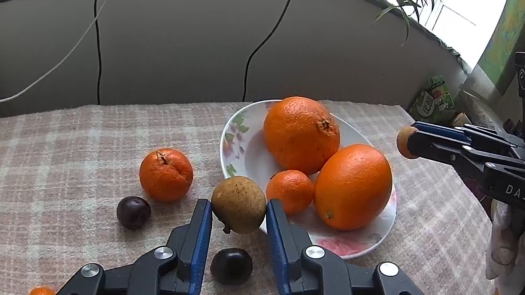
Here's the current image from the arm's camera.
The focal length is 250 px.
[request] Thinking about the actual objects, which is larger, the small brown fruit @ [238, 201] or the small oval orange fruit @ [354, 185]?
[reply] The small oval orange fruit
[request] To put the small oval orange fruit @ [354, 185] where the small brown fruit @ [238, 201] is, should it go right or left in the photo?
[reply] Left
